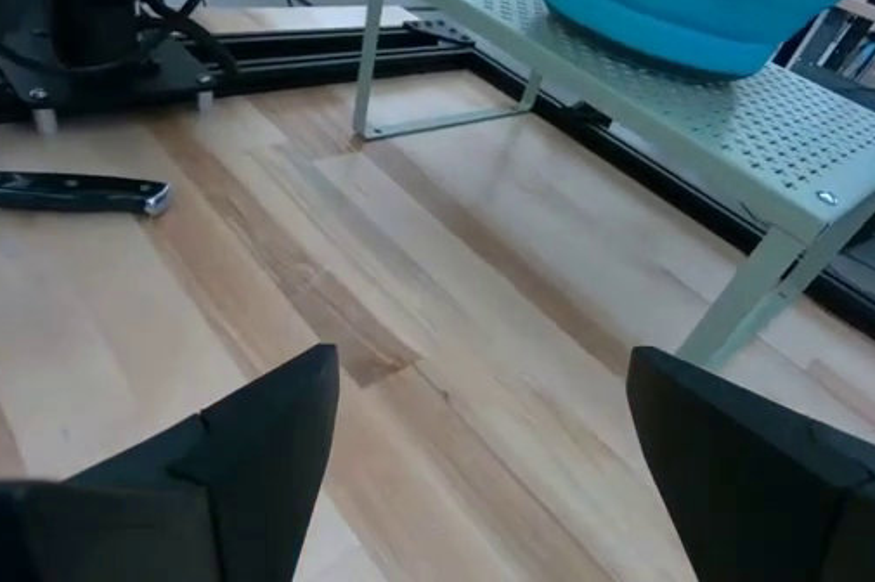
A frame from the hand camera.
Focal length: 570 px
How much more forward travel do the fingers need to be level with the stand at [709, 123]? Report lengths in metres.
approximately 0.189 metres

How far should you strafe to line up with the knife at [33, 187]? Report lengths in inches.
left by 9.0 inches

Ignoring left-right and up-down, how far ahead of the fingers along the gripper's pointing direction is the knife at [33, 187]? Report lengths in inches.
approximately 8.1 inches

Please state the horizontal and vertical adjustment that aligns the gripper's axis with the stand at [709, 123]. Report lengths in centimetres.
right by 12.5 centimetres; up by 2.8 centimetres

